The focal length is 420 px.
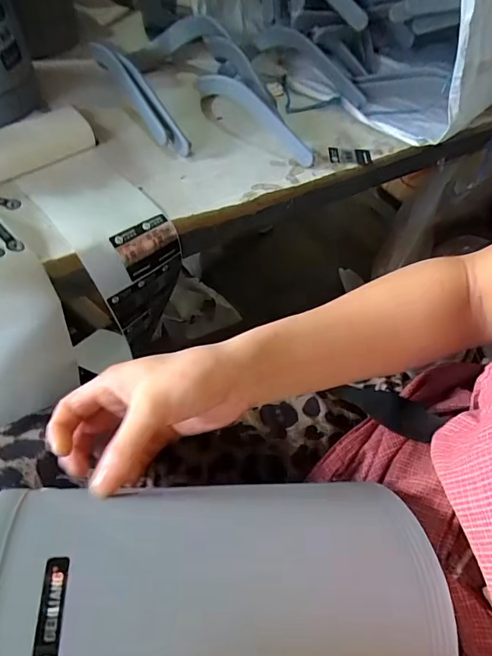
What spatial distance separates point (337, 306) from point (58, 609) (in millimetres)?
264

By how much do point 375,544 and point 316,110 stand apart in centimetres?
54.8

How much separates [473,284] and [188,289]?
2.771ft

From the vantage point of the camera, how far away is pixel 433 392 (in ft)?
1.309

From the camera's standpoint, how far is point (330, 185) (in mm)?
524

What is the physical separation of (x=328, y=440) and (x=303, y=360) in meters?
0.118

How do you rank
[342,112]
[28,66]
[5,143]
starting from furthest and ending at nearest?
[342,112]
[28,66]
[5,143]

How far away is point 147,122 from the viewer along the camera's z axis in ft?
1.670

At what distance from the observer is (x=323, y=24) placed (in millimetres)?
556

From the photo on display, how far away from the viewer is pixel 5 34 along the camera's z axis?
18.11 inches

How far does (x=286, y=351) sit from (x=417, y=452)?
0.156 metres

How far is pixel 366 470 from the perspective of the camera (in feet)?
1.245

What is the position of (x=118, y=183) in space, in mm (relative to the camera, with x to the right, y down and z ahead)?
(-141, -160, 465)

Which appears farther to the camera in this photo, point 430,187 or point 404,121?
point 430,187

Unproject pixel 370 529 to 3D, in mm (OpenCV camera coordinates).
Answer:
(82, 134, 277)

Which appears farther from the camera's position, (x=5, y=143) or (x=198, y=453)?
(x=5, y=143)

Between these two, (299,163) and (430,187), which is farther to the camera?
(430,187)

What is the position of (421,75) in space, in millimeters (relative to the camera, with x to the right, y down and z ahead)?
(244, -350, 588)

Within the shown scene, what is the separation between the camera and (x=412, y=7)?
0.565 m

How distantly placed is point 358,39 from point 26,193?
534 mm

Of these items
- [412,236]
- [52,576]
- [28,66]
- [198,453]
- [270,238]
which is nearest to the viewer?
[52,576]

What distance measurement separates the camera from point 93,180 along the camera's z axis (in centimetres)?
46.1

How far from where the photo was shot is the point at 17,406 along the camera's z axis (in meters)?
0.396
